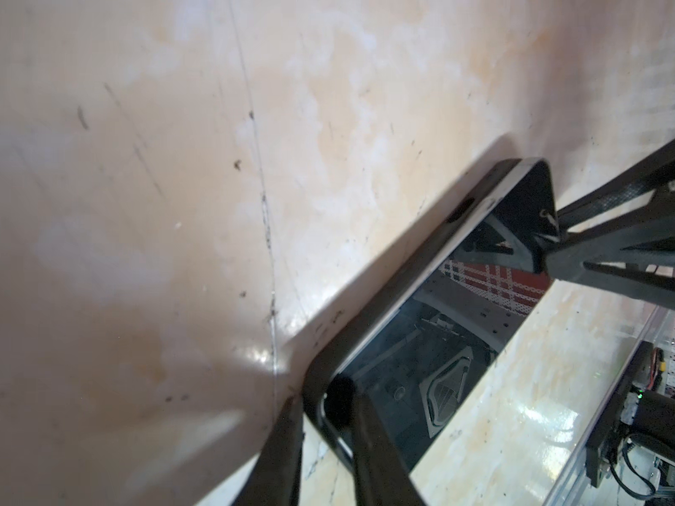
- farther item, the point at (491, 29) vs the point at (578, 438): point at (578, 438)
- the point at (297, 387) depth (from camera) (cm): 9.7
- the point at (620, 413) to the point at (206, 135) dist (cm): 50.4
